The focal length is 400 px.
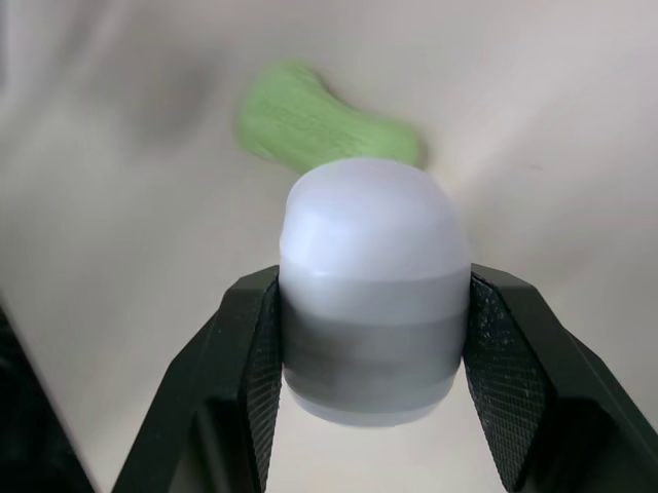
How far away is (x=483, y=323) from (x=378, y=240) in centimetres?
2.7

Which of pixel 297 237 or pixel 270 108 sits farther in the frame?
pixel 270 108

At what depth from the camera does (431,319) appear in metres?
0.078

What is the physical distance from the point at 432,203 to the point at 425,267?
0.014 meters

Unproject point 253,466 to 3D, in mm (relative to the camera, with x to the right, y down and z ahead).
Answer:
(-12, 36, 63)

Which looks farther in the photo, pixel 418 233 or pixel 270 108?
pixel 270 108

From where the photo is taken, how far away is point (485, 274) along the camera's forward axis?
8.2 centimetres

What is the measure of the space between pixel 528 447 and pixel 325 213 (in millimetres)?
53

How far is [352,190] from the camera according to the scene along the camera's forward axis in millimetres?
80

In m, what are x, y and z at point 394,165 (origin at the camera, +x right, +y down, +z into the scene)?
(0.014, -0.017, 0.086)

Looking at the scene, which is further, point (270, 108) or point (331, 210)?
point (270, 108)

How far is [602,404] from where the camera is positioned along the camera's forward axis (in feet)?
0.187

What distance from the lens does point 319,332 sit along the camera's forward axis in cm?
7.8

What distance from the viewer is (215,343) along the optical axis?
65 millimetres

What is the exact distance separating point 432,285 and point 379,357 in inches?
0.68

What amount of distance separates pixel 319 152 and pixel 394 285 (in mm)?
94

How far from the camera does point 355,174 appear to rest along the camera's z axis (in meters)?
0.083

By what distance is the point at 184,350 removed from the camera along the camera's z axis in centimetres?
6.6

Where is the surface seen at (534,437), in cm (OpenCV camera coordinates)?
(3.1, 2.9, 6.0)

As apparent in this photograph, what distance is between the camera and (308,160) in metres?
0.157
